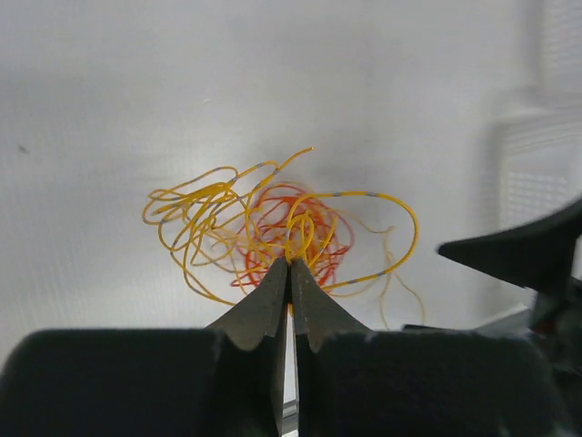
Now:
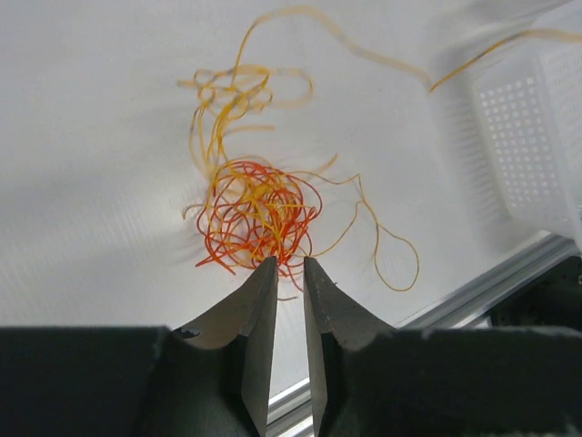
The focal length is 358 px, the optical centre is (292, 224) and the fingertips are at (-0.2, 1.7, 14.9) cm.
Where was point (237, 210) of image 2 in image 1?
[275, 234]
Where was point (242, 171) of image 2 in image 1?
[288, 198]
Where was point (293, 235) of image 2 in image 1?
[322, 270]
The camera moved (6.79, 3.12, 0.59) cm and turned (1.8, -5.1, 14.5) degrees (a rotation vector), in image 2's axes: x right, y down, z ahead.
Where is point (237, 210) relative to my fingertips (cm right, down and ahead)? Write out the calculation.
Match in image 1: (275, 234)
Lens distortion: small
With the camera's turn undone = (275, 234) rotated by (-1.8, 5.1, -14.5) degrees = (311, 245)
Parallax in x = 311 - 237 = 74 px
Pixels from centre = 311 - 292 = 19 px
Depth = (focal length * move right - pixels from centre * move ahead) / parallax = (358 * 6.79 - 19 * 0.59) / 74 = (2430.82 - 11.21) / 74 = 2419.61 / 74 = 32.7 cm
Right of the camera = (x - centre x) * depth / focal length = (237 - 292) * 32.7 / 358 = -5.0 cm
Down from the camera = (y - centre y) * depth / focal length = (210 - 224) * 32.7 / 358 = -1.3 cm
From the fingertips = (right, down, depth) - fingertips = (-5.0, -1.3, 32.7) - (-0.2, 1.7, 14.9) = (-4.8, -3.0, 17.8) cm
Between the fingers? no
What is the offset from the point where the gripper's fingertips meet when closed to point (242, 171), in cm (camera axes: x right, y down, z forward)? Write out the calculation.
Match in image 1: (288, 198)
Lens distortion: small
With the camera's turn undone = (288, 198) rotated by (-1.8, 5.1, -14.5) degrees = (315, 207)
Parallax in x = 315 - 242 = 73 px
Pixels from centre = 315 - 292 = 23 px
Depth = (focal length * move right - pixels from centre * move ahead) / parallax = (358 * 6.79 - 23 * 0.59) / 73 = (2430.82 - 13.57) / 73 = 2417.25 / 73 = 33.1 cm
Right of the camera = (x - centre x) * depth / focal length = (242 - 292) * 33.1 / 358 = -4.6 cm
Down from the camera = (y - centre y) * depth / focal length = (171 - 224) * 33.1 / 358 = -4.9 cm
From the fingertips = (right, down, depth) - fingertips = (-4.6, -4.9, 33.1) - (-0.2, 1.7, 14.9) = (-4.4, -6.6, 18.2) cm
Between the fingers? no
